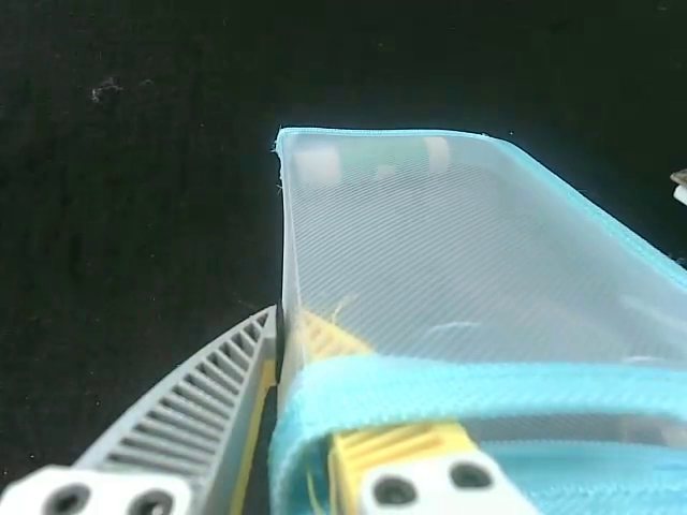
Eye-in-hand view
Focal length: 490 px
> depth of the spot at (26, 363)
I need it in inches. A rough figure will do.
roughly 9 in
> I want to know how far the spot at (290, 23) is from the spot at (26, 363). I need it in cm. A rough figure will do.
roughly 22 cm
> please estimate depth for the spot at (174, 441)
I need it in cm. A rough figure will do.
roughly 9 cm
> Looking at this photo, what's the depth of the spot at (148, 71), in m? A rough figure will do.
roughly 0.26 m
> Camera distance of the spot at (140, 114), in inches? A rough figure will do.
roughly 10 in
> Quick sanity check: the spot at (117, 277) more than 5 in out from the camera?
yes
